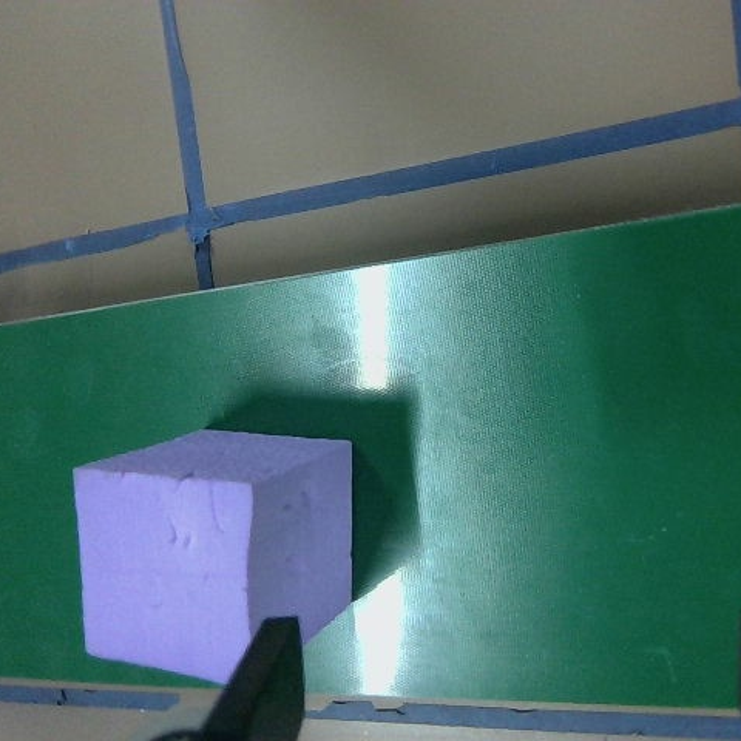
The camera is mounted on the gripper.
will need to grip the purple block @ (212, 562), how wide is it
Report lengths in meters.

~0.084 m

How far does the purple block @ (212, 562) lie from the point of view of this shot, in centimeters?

~20.4 cm

